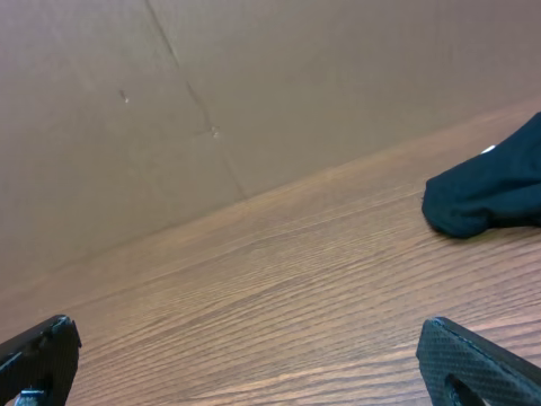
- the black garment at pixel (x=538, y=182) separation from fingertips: 37.5 cm.
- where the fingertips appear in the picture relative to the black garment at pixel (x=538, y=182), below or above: Below.
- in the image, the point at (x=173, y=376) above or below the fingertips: Below.
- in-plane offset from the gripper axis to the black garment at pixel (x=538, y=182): Right: 27.4 cm / down: 5.5 cm.
